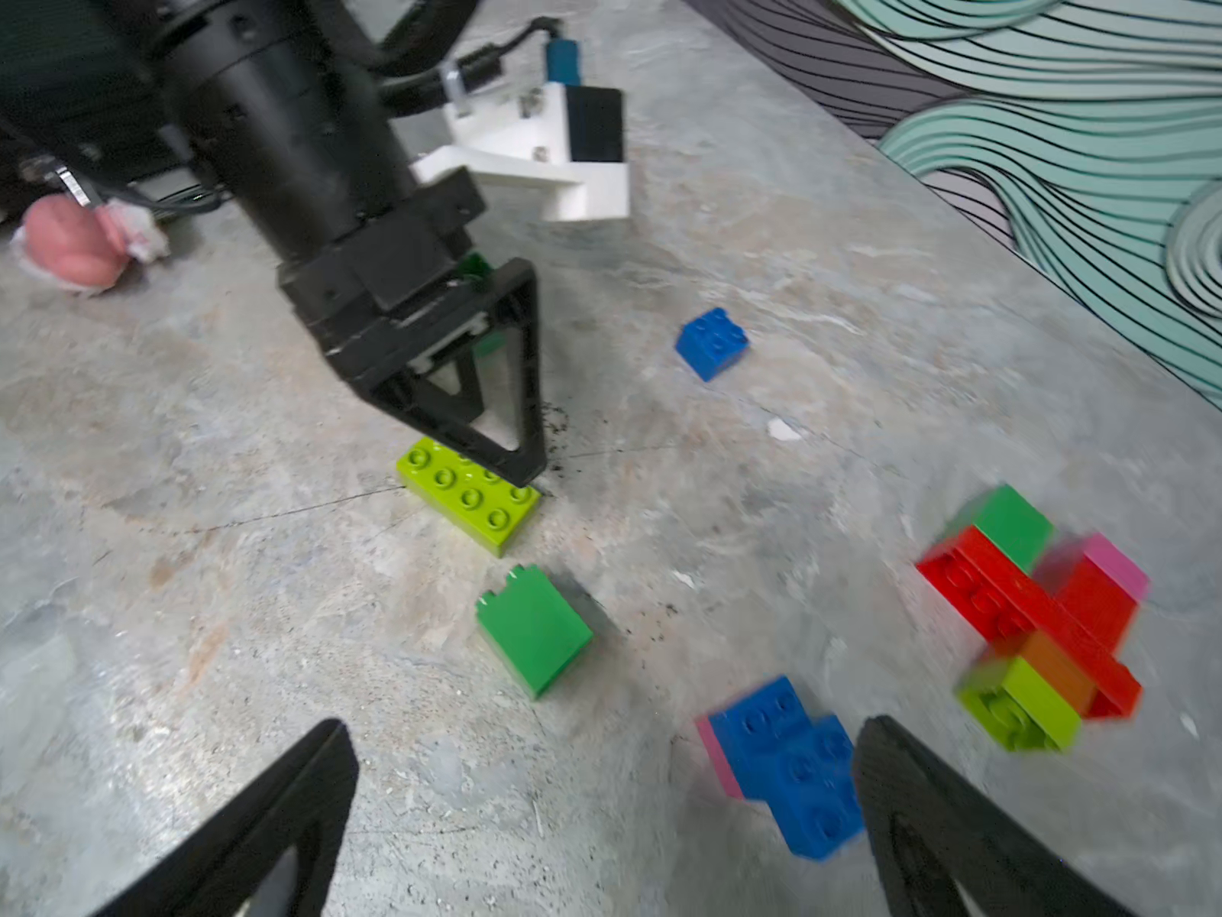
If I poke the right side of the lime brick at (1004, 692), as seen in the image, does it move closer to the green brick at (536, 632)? yes
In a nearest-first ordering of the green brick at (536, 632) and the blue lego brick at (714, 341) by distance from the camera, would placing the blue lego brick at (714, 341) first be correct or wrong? wrong
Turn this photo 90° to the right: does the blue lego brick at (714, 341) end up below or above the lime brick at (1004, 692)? above
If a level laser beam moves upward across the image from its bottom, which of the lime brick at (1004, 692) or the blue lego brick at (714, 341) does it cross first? the lime brick
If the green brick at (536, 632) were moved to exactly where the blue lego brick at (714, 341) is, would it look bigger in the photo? no
